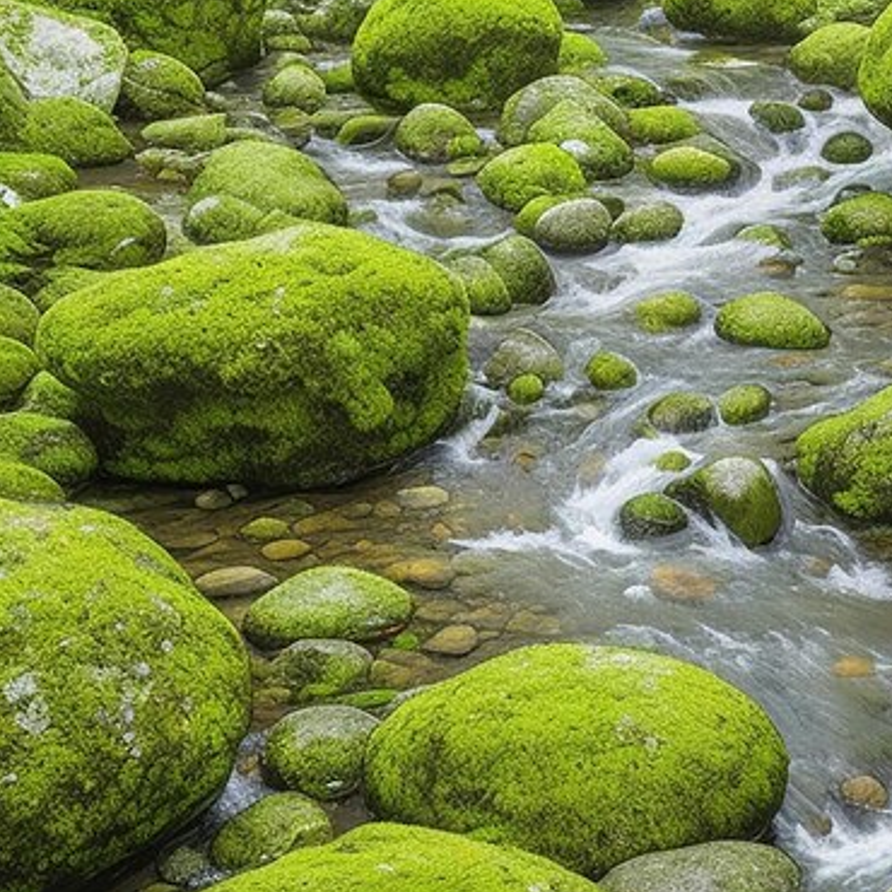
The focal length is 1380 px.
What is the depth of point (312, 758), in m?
4.012
